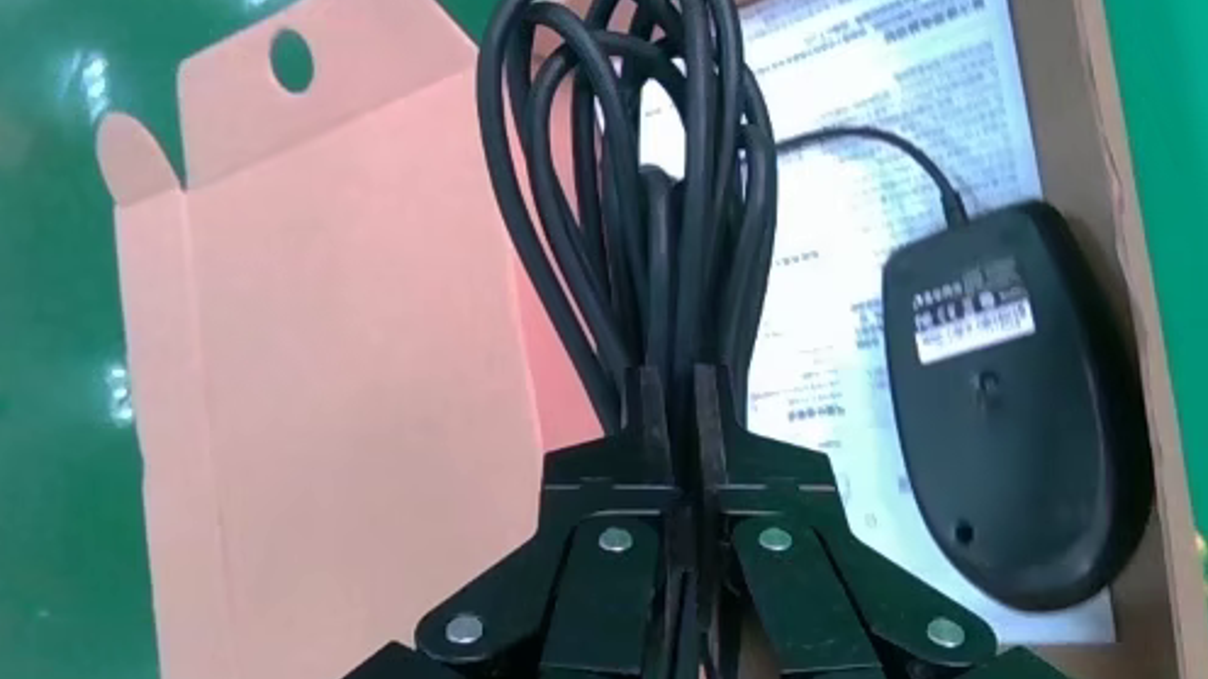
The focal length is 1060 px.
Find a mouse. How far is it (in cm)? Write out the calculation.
Position in the image: (1011, 405)
Edge pixels: (975, 214), (1063, 609)
Apparent size = sqrt((1063 - 975)**2 + (609 - 214)**2) = 405 px
True size ~ 10.1 cm
Distance = focal length * true size / apparent size = 1060 * 10.1 / 405 = 26.4 cm
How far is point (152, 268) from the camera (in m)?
0.458
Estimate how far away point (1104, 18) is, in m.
0.255
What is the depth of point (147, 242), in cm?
46.0
